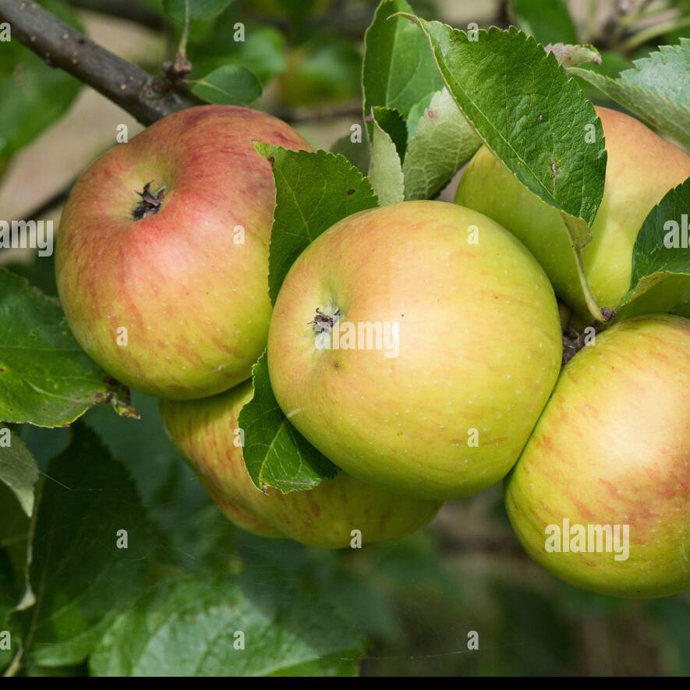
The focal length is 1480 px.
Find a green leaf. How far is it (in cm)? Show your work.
Position in the image: (529, 124)
Edge pixels: (438, 23), (600, 316)
Apparent size = sqrt((600 - 438)^2 + (316 - 23)^2) = 335 px
Physical size ≈ 8.6 cm
Distance from the camera = focal length * physical size / apparent size = 1480 * 8.6 / 335 = 38.0 cm
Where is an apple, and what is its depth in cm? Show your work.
Position in the image: (415, 348)
Edge pixels: (362, 212), (474, 493)
Apparent size = sqrt((474 - 362)^2 + (493 - 212)^2) = 302 px
Physical size ≈ 7.7 cm
Distance from the camera = focal length * physical size / apparent size = 1480 * 7.7 / 302 = 37.7 cm
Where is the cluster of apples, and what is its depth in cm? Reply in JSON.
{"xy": [415, 348], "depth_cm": 36.8}
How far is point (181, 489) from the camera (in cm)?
51.2
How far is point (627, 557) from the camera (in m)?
0.383
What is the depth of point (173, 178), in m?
0.418
